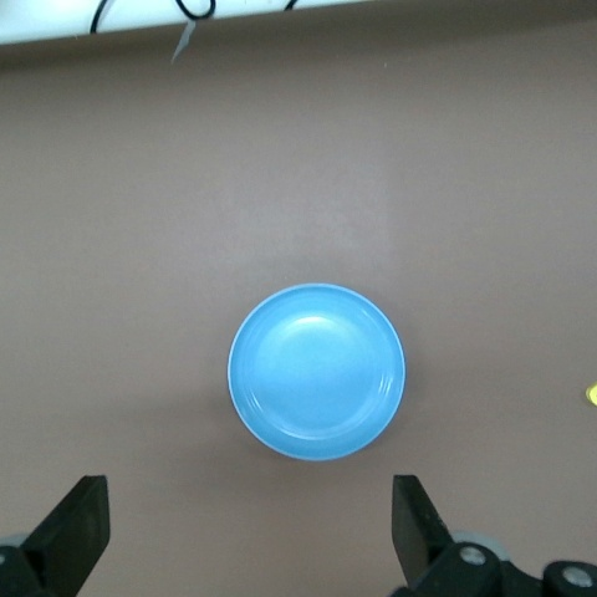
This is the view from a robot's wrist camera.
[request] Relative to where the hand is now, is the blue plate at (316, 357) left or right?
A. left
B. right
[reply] B
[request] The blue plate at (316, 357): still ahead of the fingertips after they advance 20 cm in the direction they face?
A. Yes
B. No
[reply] A
